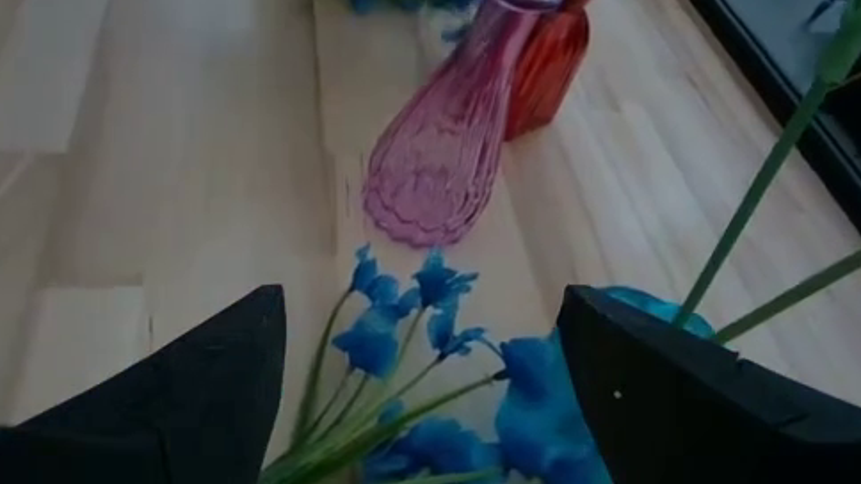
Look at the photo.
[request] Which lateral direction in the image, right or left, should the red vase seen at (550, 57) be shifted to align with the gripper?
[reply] Left.
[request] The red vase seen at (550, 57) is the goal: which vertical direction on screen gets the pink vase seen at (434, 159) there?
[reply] Up.
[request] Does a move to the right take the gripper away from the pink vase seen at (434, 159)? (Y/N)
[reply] N.
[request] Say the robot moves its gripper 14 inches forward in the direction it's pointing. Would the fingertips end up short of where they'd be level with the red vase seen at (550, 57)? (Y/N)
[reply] N.
